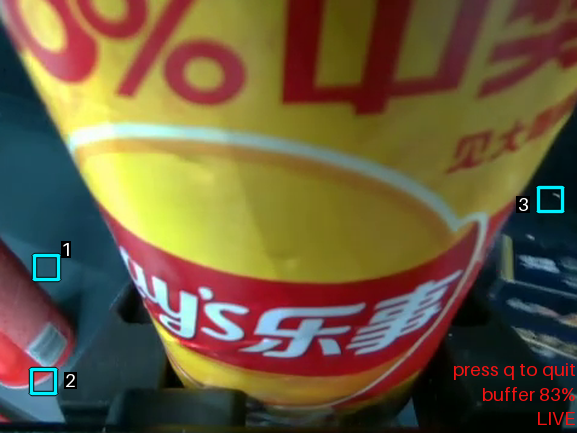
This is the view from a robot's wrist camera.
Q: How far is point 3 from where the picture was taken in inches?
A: Approx. 11 inches
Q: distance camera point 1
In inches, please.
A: Approx. 15 inches
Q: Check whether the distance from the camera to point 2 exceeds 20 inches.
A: No
